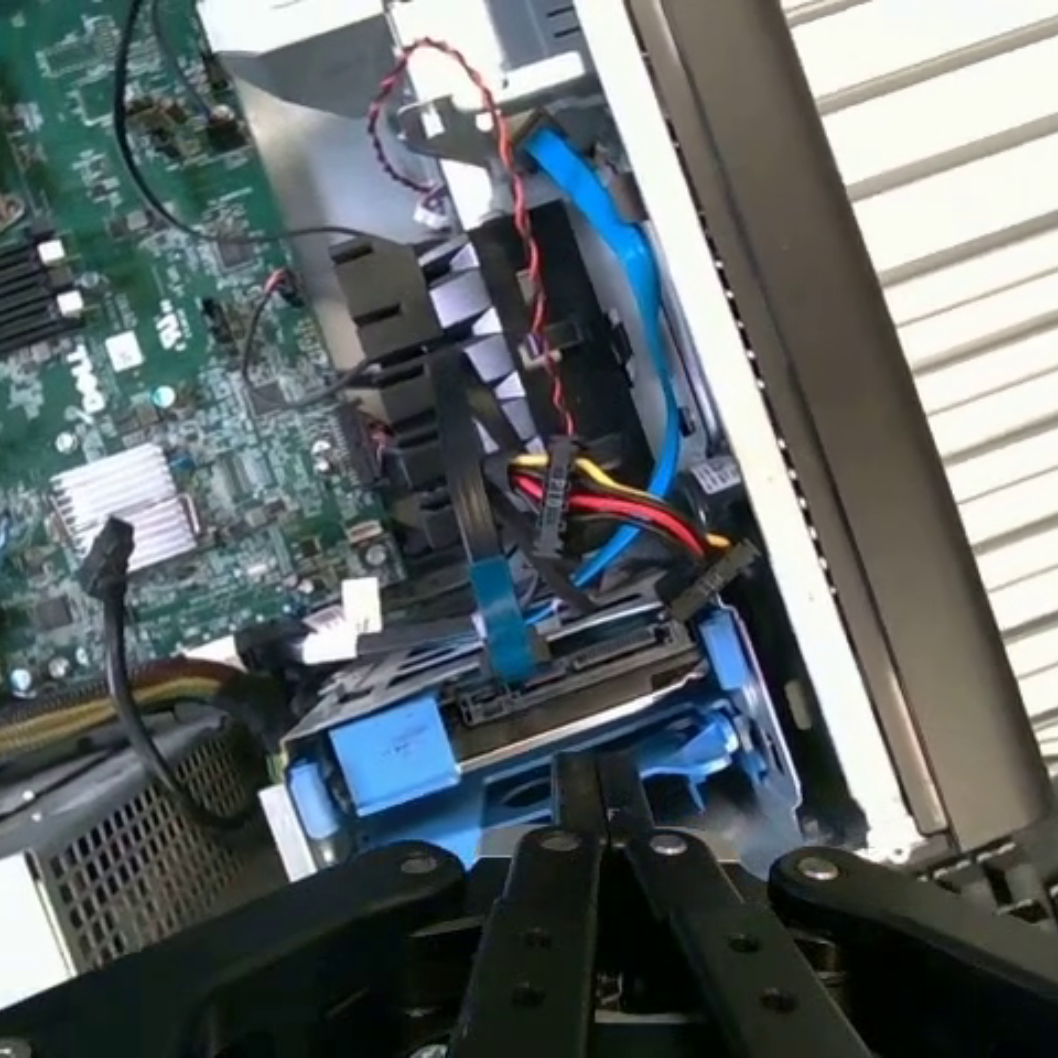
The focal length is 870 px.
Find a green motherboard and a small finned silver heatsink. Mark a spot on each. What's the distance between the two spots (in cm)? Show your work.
Green motherboard: pixel (281, 512), depth: about 34.5 cm
Small finned silver heatsink: pixel (128, 486), depth: about 33.5 cm
Offset in the image plane: about 5.7 cm
Depth offset = 34.5 - 33.5 = 1.0 cm
Straight-line distance = sqrt(offset in the image plane^2 + depth offset^2) = sqrt(5.7^2 + 1.0^2) = 5.8 cm
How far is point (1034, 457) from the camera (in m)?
0.374
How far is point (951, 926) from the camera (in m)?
0.091
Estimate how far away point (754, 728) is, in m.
0.226
